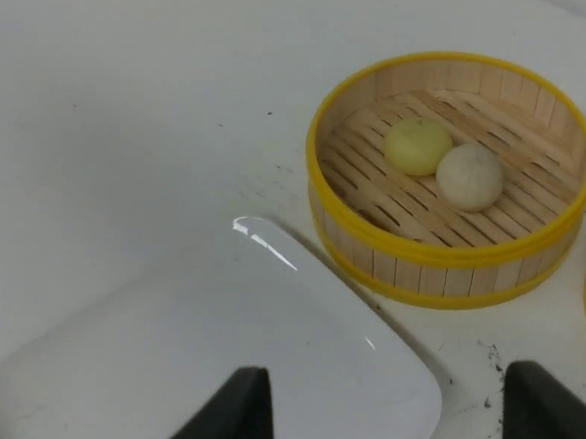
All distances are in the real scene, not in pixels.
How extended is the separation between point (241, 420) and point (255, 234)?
1.480 feet

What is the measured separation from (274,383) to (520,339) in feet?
0.589

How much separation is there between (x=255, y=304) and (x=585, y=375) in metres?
0.242

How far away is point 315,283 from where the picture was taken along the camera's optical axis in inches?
19.92

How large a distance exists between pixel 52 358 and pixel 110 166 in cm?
20.3

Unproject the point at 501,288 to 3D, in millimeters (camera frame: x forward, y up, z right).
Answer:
(479, -50, 152)

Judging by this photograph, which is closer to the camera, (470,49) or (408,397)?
(408,397)

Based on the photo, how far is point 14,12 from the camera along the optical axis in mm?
829

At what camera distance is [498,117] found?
0.587 m

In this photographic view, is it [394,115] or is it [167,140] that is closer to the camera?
[394,115]

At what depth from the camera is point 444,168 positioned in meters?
0.515

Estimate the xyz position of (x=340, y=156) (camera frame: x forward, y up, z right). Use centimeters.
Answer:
(57.1, 5.4, 4.0)

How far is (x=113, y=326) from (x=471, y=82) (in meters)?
0.364

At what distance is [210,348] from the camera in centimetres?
48.6

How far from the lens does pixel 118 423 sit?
45.5cm

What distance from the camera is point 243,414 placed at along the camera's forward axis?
0.313ft

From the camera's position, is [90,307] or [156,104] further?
[156,104]

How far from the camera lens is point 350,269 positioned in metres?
0.512

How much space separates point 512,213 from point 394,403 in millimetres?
181

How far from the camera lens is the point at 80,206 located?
0.603 metres

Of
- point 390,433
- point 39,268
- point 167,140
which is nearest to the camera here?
point 390,433

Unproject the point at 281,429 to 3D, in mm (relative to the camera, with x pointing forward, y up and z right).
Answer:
(440, -138, -7)

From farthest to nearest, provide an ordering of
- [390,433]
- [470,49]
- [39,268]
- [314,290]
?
[470,49] > [39,268] > [314,290] > [390,433]
